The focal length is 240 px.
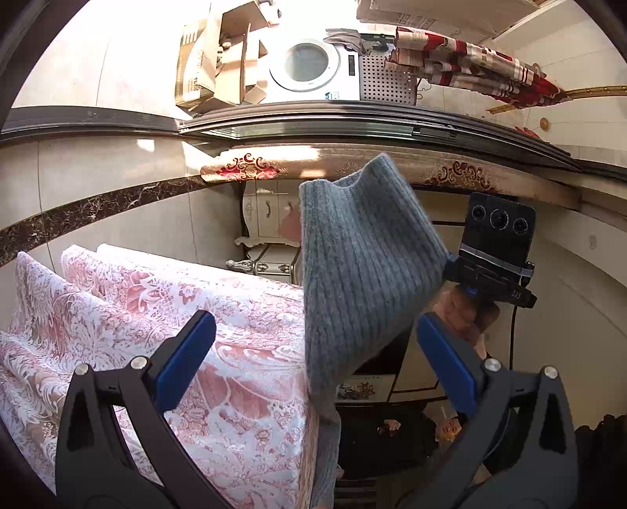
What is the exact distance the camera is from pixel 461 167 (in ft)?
3.419

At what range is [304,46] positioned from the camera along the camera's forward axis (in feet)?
3.756

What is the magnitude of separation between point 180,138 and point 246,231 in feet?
3.145

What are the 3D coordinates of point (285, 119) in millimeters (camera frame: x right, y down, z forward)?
(-124, -495, 856)

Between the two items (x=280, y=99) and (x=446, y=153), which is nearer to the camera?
(x=446, y=153)

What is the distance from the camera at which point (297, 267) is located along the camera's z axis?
5.275 feet

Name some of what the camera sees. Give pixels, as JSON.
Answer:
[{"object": "grey ribbed knit garment", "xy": [360, 270]}]

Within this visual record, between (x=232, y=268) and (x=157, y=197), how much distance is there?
0.847 m

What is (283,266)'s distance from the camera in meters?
1.554

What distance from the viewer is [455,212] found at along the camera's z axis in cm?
190.1

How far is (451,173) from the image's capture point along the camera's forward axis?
1057mm

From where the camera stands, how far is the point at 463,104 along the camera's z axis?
1.500 meters

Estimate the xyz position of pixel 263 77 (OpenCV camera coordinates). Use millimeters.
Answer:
(-335, -1060, 1228)

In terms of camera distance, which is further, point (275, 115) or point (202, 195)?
point (202, 195)

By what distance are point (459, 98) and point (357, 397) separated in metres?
3.544

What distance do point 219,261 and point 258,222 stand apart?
1.313 ft

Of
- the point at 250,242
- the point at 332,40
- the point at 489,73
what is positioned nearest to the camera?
the point at 489,73

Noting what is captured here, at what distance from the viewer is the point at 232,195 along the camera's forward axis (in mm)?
1587
